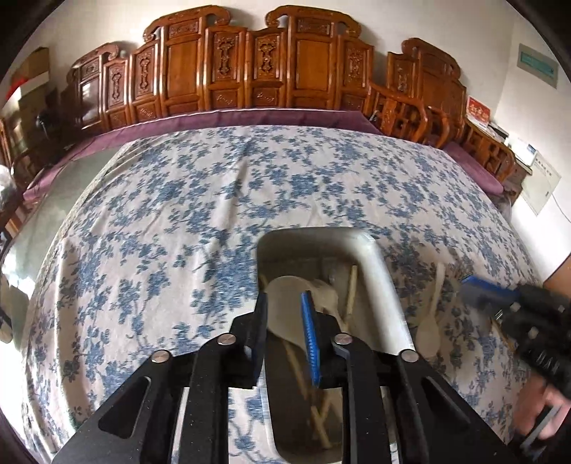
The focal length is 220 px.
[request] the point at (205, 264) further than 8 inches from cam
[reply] yes
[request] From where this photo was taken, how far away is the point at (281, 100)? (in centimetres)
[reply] 99.1 centimetres
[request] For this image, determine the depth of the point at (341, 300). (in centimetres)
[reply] 22.7 centimetres
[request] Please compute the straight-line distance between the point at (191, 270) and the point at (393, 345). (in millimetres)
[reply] 231 millimetres
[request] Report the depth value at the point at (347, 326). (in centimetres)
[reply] 20.6 centimetres
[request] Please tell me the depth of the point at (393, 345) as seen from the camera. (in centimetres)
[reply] 17.0 centimetres
